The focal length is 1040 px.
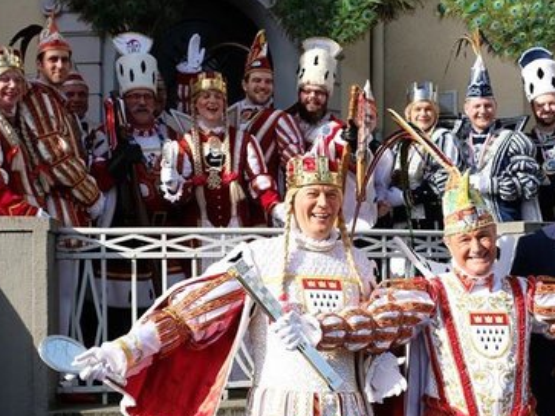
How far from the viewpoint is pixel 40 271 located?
17.0 feet

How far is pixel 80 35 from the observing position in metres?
11.3

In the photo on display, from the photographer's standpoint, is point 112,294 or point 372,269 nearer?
point 372,269

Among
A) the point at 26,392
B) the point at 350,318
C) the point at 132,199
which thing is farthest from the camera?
the point at 132,199

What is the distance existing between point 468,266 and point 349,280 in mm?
447

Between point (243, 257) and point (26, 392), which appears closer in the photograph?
point (243, 257)

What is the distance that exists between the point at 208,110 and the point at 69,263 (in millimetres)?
1629

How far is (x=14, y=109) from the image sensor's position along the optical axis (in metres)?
5.95

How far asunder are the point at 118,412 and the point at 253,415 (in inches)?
62.5

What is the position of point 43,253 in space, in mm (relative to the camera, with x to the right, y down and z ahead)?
(-1137, 223, 5193)

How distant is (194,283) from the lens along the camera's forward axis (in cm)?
376

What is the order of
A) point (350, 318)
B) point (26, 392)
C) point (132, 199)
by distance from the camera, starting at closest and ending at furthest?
1. point (350, 318)
2. point (26, 392)
3. point (132, 199)

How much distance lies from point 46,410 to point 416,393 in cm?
207

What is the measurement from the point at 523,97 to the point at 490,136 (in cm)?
742

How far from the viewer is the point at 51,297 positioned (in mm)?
5224

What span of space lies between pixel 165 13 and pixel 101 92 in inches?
102

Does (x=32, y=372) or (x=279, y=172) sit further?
(x=279, y=172)

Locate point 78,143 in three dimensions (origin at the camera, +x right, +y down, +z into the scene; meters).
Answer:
(-1.17, -0.38, 6.31)

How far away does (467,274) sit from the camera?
12.6 feet

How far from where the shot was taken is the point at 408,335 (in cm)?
371

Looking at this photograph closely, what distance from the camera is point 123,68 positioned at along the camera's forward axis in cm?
729

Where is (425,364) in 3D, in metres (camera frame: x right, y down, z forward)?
(0.56, 0.60, 3.93)

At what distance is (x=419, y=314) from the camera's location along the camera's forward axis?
370 cm
